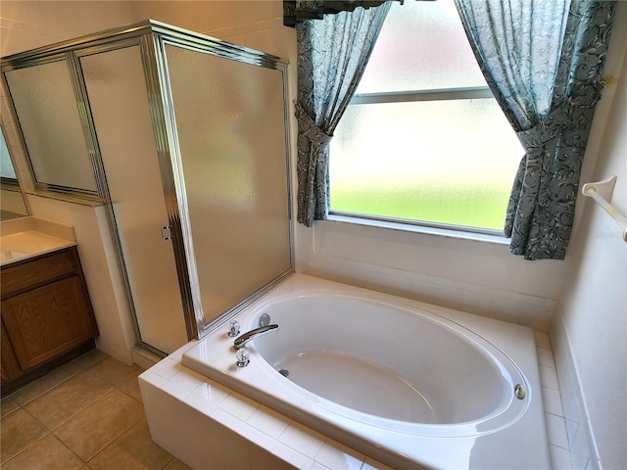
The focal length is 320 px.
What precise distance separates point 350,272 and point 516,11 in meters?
1.50

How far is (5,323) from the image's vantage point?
5.50 feet

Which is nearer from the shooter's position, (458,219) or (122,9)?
(458,219)

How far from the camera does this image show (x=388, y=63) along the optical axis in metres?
1.66

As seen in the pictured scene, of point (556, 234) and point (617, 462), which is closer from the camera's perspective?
point (617, 462)

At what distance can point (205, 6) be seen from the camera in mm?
1941

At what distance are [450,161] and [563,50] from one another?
593 millimetres

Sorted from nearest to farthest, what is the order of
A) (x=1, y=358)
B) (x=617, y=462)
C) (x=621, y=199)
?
1. (x=617, y=462)
2. (x=621, y=199)
3. (x=1, y=358)

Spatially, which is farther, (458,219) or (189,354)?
(458,219)

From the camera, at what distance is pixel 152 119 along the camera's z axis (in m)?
1.29

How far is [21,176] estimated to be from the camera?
6.52 feet

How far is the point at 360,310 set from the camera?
6.24 feet

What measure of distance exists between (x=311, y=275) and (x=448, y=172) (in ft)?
3.58

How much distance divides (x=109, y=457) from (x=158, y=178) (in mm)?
1304

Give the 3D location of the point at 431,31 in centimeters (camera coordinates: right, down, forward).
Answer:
(56, -97, 152)

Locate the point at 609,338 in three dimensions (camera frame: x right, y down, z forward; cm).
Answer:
(84, 29, 91)

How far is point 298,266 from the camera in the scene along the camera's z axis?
2258mm

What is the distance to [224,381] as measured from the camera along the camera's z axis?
132cm

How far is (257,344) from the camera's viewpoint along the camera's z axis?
1.70 meters

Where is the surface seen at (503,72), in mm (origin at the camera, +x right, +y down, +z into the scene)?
(793, -678, 1338)

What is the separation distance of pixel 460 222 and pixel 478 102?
0.60m

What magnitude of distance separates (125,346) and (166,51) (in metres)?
1.68

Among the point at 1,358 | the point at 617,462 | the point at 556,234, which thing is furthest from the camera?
the point at 1,358
